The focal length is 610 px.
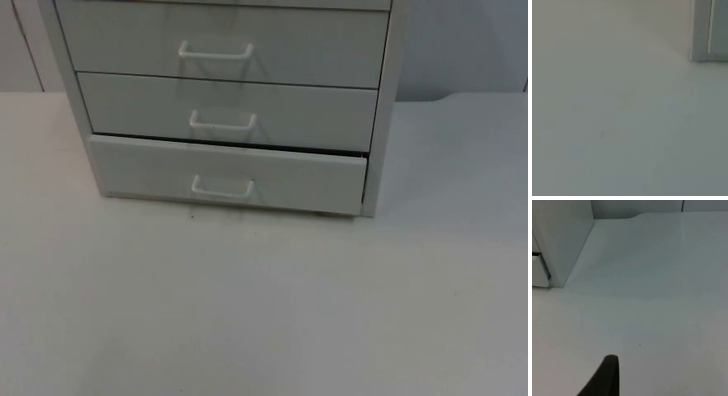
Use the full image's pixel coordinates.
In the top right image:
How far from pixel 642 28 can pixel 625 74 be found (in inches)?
2.72

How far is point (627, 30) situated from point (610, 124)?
127 millimetres

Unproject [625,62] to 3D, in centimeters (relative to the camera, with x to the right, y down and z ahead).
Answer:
(-0.4, -3.3, 57.8)

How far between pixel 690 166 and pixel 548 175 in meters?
0.115

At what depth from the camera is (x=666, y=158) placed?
0.495 m

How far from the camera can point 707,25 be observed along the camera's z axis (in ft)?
1.800

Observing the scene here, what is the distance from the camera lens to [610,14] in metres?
0.631

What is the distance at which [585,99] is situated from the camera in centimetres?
54.6

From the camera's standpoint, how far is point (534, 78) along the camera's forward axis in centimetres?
56.6

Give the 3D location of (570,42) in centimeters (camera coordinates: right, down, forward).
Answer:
(-5.8, -5.4, 60.2)

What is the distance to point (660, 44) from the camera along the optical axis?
1.956ft

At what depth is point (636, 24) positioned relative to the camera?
0.618m

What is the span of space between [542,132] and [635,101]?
87mm

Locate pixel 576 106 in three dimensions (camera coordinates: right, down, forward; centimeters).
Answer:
(-4.8, 0.8, 54.0)

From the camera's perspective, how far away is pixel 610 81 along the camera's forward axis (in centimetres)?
56.1

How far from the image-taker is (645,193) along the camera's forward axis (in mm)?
472
